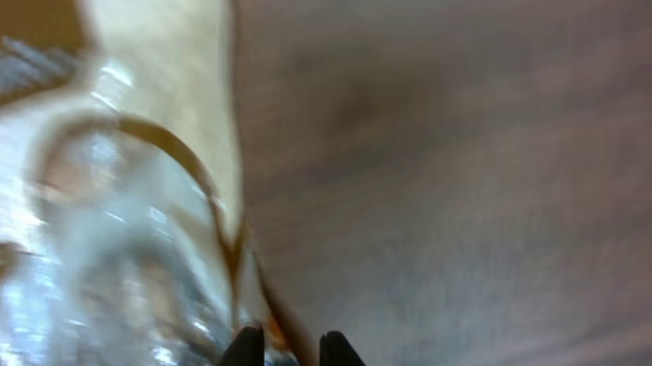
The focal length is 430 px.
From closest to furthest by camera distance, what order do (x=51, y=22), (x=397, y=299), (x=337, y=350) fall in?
(x=337, y=350)
(x=51, y=22)
(x=397, y=299)

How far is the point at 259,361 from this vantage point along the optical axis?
8.4cm

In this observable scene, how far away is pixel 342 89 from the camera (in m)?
0.144

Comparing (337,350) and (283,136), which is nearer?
(337,350)

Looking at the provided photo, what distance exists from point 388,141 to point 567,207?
0.211 feet

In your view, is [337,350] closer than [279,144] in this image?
Yes

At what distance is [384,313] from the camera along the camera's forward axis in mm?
163

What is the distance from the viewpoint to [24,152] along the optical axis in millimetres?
138

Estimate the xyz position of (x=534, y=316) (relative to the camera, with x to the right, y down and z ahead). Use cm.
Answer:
(7.6, 4.9, 15.9)

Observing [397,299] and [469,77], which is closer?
[469,77]

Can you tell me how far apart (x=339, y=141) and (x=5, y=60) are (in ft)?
0.370

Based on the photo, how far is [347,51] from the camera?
0.141 m

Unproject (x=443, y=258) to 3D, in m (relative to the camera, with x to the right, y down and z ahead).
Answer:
(0.042, 0.027, 0.156)

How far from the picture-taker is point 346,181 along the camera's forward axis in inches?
5.96

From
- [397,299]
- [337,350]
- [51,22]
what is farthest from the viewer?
[397,299]

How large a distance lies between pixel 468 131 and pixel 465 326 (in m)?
0.073

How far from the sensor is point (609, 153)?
0.143 metres

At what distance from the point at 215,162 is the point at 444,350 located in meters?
0.113

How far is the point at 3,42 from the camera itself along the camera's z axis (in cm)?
13.1

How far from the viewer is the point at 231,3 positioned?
139 mm

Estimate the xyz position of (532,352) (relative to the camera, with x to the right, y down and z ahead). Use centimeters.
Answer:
(7.7, 6.4, 16.3)

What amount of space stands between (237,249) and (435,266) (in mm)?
73

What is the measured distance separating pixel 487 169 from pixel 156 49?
0.383ft
